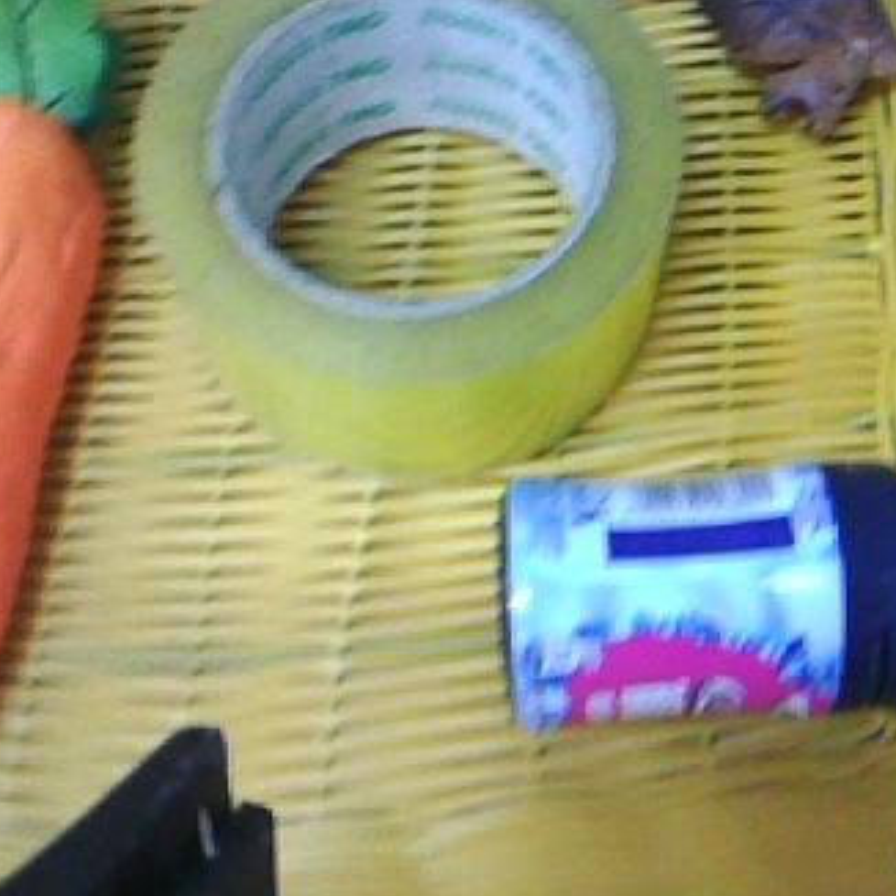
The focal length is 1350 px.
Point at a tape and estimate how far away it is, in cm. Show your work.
Position in the image: (372, 31)
Endpoints: (135, 149), (663, 245)
Size in the image = sqrt((663 - 135)**2 + (245 - 149)**2) = 537 px
Real size ~ 10.9 cm
Depth = focal length * real size / size in the image = 1350 * 10.9 / 537 = 27.4 cm
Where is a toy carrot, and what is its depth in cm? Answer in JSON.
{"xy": [6, 210], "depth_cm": 29.0}
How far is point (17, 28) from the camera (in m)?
0.312
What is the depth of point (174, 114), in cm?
27.9
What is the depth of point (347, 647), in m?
0.287
